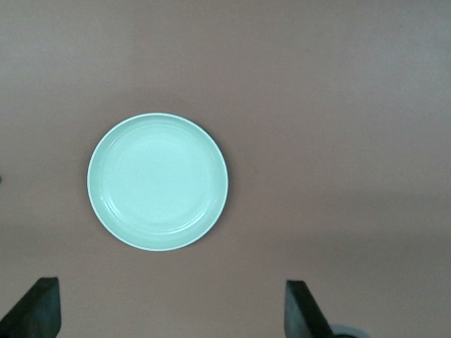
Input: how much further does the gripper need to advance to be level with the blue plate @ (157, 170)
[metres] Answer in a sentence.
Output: For the fingertips to be even with the blue plate @ (157, 170), the arm must advance 0.395 m.
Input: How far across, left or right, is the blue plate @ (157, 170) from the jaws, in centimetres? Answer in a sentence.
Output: To line the gripper up with the blue plate @ (157, 170), it needs to move 4.9 cm left.
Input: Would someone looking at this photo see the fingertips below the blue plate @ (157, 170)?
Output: Yes.
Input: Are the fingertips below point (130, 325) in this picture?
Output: No.
